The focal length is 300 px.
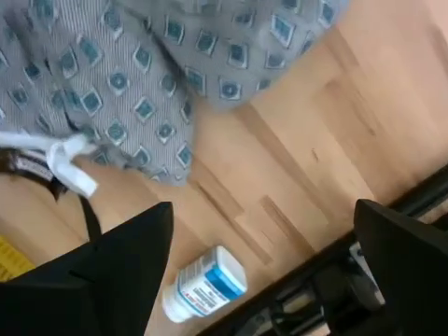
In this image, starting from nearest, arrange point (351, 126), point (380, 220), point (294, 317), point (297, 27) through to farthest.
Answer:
1. point (380, 220)
2. point (297, 27)
3. point (351, 126)
4. point (294, 317)

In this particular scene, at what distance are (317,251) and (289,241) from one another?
0.038 meters

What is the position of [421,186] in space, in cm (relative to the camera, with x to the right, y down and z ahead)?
(21.2, 2.1, 31.0)

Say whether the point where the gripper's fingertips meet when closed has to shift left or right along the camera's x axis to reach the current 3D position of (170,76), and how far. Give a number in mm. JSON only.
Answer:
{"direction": "left", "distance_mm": 58}

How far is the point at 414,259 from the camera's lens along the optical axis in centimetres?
7.3

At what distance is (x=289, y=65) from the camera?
0.216m

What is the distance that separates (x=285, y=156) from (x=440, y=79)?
0.165 m

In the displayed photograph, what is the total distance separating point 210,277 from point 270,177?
11.5cm

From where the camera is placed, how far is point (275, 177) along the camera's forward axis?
308 mm

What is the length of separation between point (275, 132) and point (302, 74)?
5.9 cm

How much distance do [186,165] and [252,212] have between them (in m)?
0.090

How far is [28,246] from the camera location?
0.330 metres

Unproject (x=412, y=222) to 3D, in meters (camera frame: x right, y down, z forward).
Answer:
(0.054, 0.015, 0.082)

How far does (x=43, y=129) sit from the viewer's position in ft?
0.824

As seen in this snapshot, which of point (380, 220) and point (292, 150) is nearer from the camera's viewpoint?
point (380, 220)

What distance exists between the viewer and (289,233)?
0.330 metres

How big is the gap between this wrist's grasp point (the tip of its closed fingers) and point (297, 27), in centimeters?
15.6

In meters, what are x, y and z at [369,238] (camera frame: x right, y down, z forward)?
(0.047, 0.023, 0.095)

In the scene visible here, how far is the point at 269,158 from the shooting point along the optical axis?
0.987 feet

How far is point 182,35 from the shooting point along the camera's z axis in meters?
0.222

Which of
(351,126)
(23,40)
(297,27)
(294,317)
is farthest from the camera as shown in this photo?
(294,317)

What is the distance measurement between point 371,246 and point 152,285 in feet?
0.225

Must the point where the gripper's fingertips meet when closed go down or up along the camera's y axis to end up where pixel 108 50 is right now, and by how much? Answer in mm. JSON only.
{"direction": "up", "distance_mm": 96}

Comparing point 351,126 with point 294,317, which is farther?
point 294,317

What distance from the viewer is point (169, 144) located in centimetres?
26.3

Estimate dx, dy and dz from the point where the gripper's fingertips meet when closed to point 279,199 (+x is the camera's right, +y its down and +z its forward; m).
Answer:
(0.041, 0.014, 0.208)

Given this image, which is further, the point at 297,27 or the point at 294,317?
the point at 294,317
